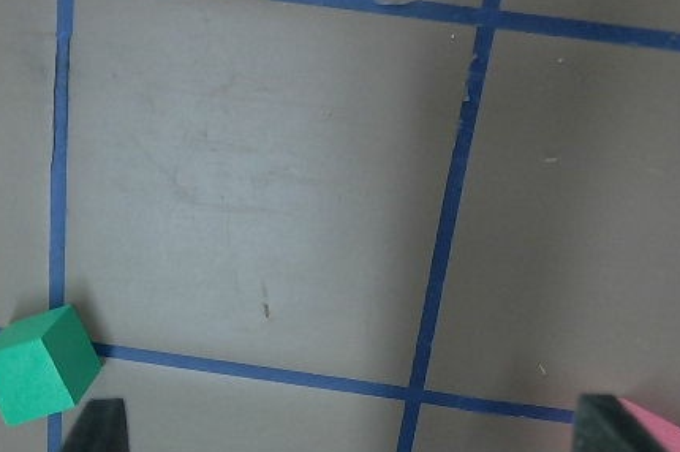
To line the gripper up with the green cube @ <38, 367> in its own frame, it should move 172 mm to the left and 100 mm down.
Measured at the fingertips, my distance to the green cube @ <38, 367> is 332 mm.
